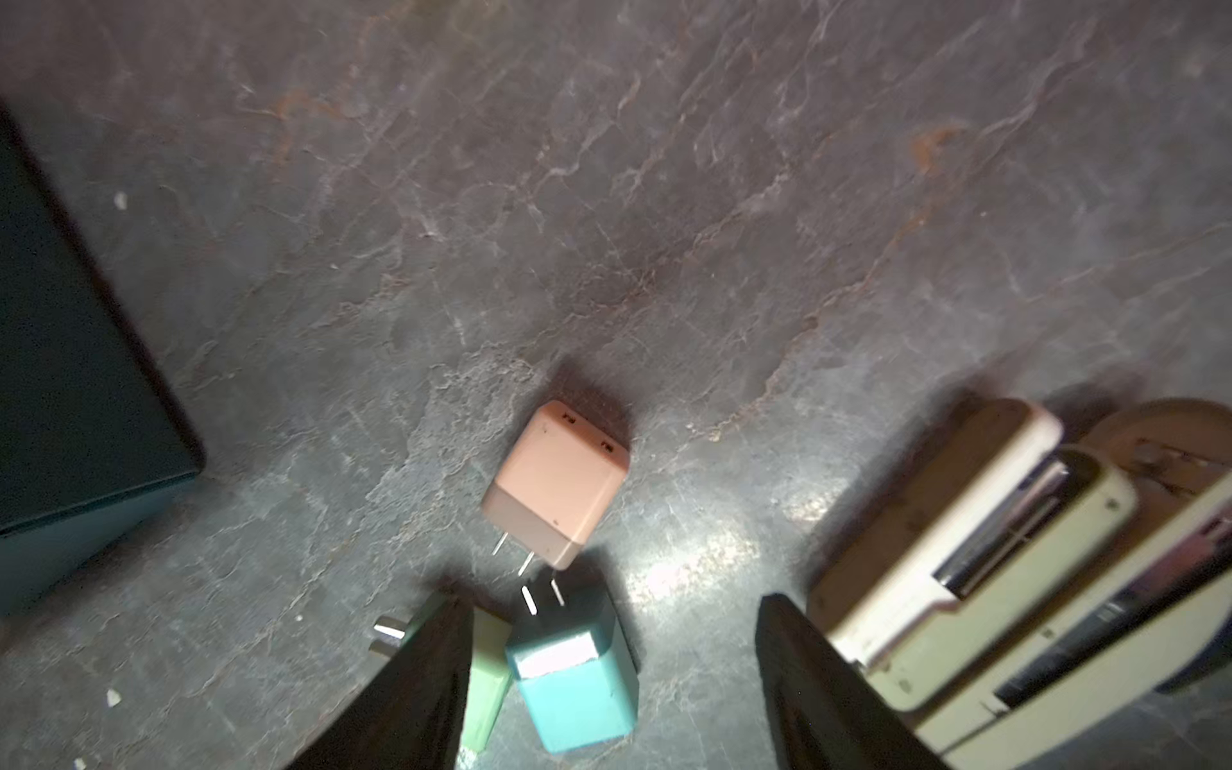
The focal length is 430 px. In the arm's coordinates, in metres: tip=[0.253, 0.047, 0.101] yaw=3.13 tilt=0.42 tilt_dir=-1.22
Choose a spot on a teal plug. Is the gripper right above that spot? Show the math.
Teal plug: at (566, 650)
Spot straight below the gripper: (644, 493)
Error right in the picture: about -0.026 m
Error up in the picture: about -0.050 m
Picture right, in the arm's axes = (cos(yaw), sin(yaw)) = (cos(3.13), sin(3.13)) = (-1.000, 0.012)
Picture up, in the arm's axes = (-sin(yaw), cos(yaw)) = (-0.012, -1.000)
Move = error right * picture right + error up * picture up = -0.026 * (-1.000, 0.012) + (-0.050) * (-0.012, -1.000) = (0.027, 0.050) m
Goal = tip + move = (0.253, 0.047) + (0.027, 0.050) = (0.280, 0.097) m
Distance to move = sqrt(0.027^2 + 0.050^2) = 0.057 m
Lined up (within 0.02 m)? 0.057 >= 0.02, so no
